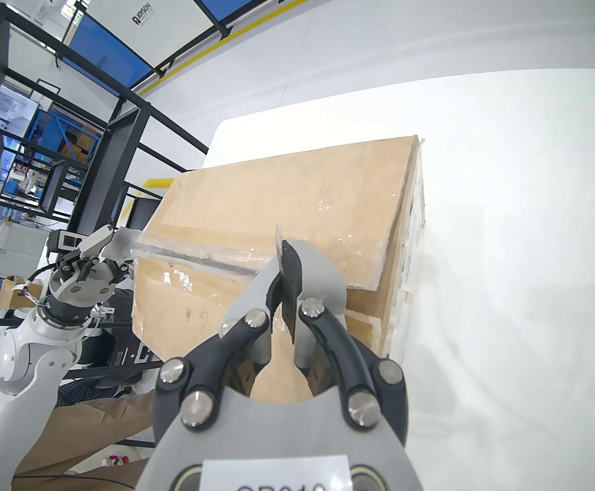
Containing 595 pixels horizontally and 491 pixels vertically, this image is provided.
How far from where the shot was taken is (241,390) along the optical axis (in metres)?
0.074

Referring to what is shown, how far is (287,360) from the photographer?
15.8 centimetres

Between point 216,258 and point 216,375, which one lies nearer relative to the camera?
point 216,375

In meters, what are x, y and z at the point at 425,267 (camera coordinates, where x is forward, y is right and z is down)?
(0.271, 0.162, 0.028)

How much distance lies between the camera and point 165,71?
287.7 cm

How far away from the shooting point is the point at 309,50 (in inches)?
58.46

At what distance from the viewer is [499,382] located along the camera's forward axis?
0.209m

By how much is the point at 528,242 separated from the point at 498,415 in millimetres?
176

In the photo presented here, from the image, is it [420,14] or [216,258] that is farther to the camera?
[420,14]

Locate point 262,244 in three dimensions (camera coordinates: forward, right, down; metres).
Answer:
(0.184, -0.025, 0.001)

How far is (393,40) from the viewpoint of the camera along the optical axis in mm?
1151

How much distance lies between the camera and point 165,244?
0.255 meters

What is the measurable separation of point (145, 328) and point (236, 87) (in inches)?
83.29

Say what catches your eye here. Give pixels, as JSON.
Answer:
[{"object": "clear tape", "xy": [196, 256]}]

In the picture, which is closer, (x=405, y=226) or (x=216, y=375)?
(x=216, y=375)

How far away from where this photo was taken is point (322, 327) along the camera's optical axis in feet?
0.247

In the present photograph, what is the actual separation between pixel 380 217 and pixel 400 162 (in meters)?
0.044

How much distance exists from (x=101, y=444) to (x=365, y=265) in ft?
2.780
